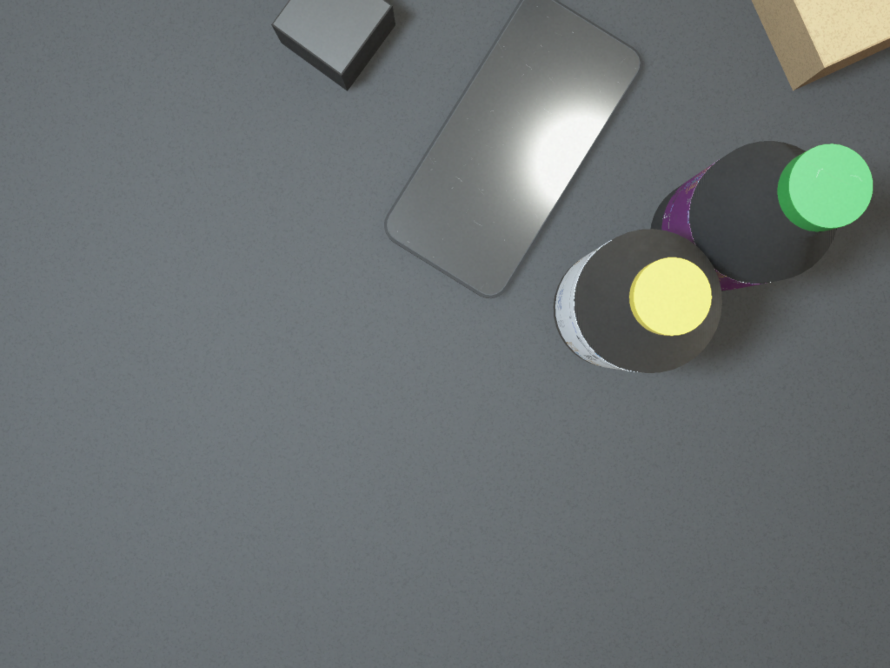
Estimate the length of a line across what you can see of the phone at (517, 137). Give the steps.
Physical span ~ 15.2 cm
Endpoints: (436, 268), (590, 20)
Span in pixels = sqrt((590 - 436)**2 + (268 - 20)**2) = 292 px
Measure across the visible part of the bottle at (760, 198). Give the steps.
Physical span ~ 5.8 cm
Endpoints: (730, 153), (807, 269)
Span in pixels = sqrt((807 - 730)**2 + (269 - 153)**2) = 139 px
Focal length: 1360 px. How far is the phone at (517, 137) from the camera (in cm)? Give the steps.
Distance = focal length * physical span / span in pixels = 1360 * 15.2 / 292 = 70.8 cm
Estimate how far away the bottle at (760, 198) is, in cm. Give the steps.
Distance = focal length * physical span / span in pixels = 1360 * 5.8 / 139 = 56.7 cm
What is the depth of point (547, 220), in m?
0.711
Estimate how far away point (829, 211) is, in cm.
48.7
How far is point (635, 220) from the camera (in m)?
0.718
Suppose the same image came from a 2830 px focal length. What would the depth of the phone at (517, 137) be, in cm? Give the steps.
Distance = focal length * physical span / span in pixels = 2830 * 15.2 / 292 = 147.3 cm
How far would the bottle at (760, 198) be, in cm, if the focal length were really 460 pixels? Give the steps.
Distance = focal length * physical span / span in pixels = 460 * 5.8 / 139 = 19.2 cm
